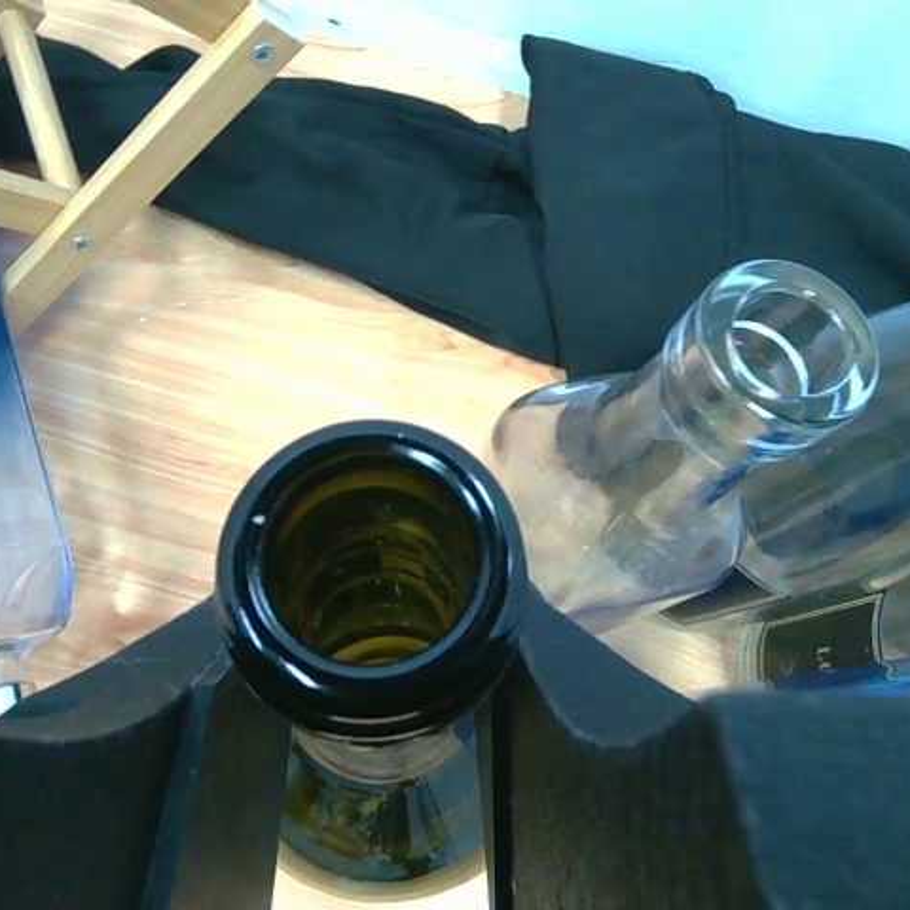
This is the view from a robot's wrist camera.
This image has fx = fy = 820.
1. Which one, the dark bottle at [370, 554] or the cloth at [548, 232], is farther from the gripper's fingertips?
the cloth
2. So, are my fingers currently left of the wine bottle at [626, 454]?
yes
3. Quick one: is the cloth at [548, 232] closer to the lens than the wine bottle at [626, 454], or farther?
farther
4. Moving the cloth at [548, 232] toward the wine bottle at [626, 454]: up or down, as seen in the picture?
down
